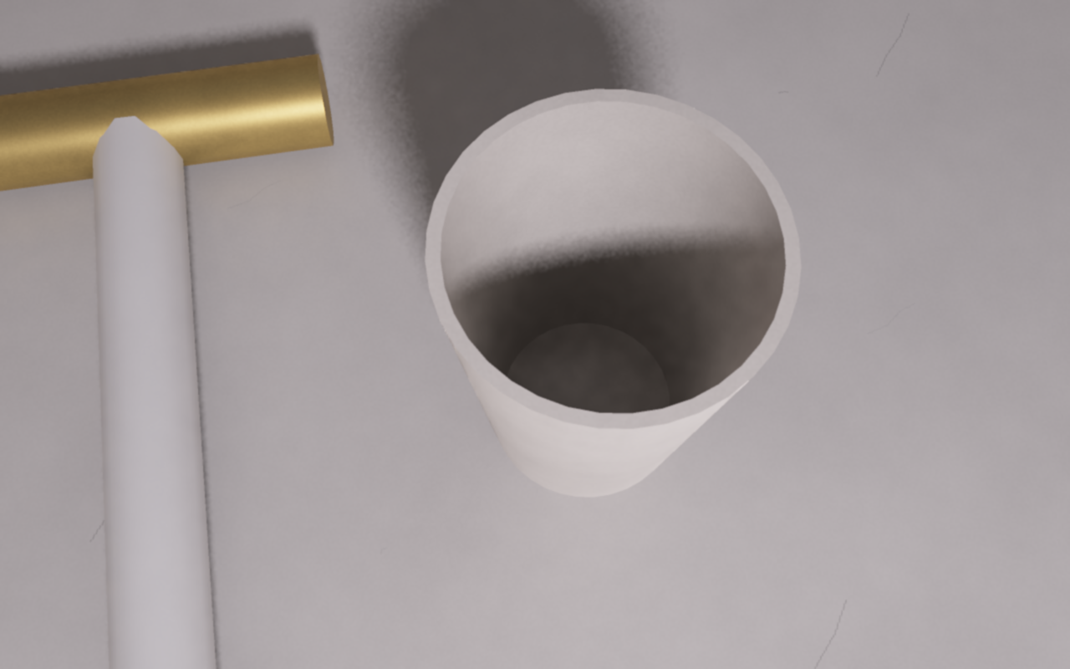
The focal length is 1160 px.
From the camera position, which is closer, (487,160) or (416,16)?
(487,160)

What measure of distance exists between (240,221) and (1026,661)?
0.247 m

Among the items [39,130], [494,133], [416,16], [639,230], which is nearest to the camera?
[494,133]

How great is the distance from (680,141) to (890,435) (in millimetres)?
120

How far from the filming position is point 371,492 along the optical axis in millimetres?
311

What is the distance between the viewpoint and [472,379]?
23.7 centimetres

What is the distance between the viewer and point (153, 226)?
31.3 centimetres

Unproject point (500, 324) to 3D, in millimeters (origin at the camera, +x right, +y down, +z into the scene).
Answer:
(-9, -3, 296)

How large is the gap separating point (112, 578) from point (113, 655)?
0.059 feet

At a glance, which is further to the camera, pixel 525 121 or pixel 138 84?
pixel 138 84

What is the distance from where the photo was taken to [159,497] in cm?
28.5

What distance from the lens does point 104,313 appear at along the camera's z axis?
30.5cm

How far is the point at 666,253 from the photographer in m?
0.282

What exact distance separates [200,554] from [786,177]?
0.198 m

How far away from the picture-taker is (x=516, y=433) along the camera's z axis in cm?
25.3

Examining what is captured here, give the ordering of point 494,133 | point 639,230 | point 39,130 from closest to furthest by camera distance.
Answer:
point 494,133 < point 639,230 < point 39,130

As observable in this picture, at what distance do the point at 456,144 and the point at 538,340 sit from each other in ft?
0.230

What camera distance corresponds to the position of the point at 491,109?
1.167 ft

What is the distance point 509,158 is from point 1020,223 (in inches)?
7.04

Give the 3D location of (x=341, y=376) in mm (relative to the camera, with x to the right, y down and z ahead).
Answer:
(-54, 12, 323)

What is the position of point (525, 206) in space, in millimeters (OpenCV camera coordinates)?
(-2, -29, 266)

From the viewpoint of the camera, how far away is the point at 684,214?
0.872ft
